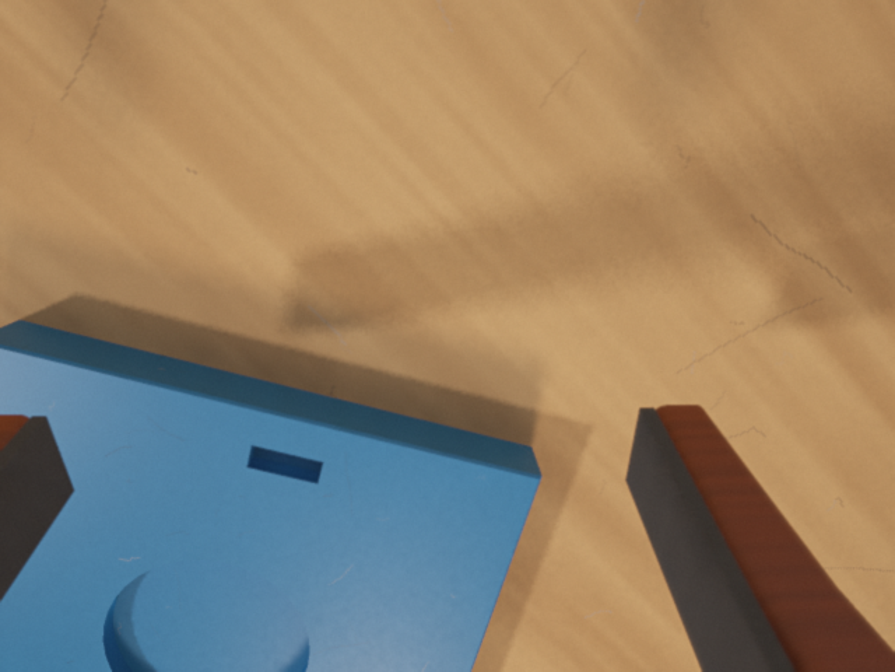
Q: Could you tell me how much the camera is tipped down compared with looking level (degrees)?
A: 73
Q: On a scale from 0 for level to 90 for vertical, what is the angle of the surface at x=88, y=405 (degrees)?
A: 0
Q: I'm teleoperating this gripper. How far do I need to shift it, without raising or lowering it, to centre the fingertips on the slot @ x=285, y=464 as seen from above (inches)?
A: 0.8
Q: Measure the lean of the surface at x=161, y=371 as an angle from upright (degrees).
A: 0
